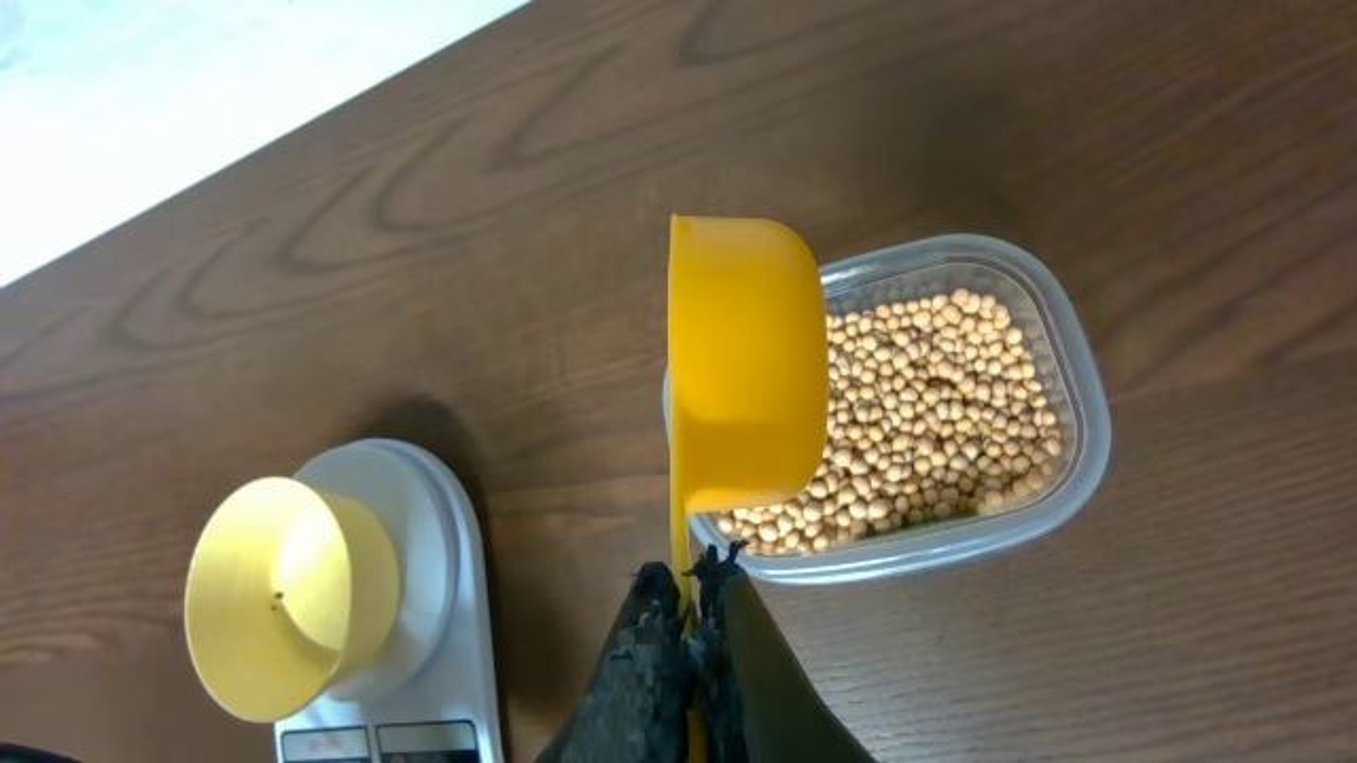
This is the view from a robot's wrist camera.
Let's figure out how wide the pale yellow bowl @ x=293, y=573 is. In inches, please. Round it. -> 5
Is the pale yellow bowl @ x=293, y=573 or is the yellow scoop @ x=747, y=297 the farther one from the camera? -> pale yellow bowl
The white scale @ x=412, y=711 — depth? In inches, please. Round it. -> 15
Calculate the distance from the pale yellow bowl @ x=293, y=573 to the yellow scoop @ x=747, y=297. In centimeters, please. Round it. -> 39
